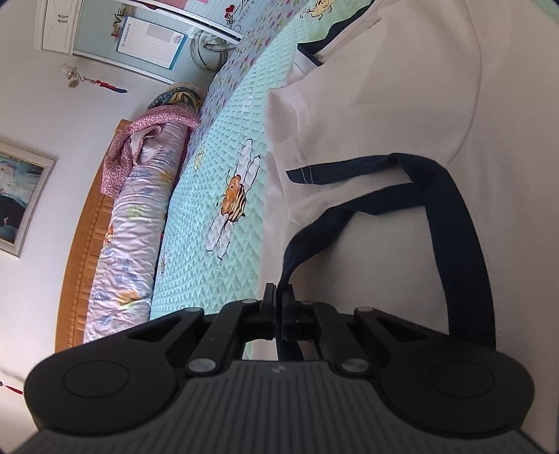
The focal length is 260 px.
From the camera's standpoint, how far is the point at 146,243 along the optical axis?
0.975 meters

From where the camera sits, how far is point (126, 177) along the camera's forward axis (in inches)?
41.74

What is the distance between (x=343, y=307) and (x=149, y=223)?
1.051 m

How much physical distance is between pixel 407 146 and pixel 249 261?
206 mm

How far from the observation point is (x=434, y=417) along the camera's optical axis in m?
0.035

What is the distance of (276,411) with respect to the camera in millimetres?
42

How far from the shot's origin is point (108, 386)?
4.1 centimetres

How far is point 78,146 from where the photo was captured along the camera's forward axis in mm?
1452

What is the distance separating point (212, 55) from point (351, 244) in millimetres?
2448

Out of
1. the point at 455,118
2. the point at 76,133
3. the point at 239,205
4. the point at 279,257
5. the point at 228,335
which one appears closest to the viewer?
the point at 228,335

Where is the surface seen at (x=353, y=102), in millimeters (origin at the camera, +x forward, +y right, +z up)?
(169, 52, 92)

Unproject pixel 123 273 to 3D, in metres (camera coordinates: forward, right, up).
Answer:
(0.902, -0.635, -0.183)

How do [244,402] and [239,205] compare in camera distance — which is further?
[239,205]

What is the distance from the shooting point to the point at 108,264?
0.920 meters

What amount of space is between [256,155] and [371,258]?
0.857ft

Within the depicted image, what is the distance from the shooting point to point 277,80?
37.5 centimetres

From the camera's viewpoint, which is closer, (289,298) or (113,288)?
(289,298)

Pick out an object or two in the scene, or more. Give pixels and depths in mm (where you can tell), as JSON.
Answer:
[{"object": "wardrobe door", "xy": [116, 26]}, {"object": "blue poster", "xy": [150, 40], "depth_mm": 1670}]
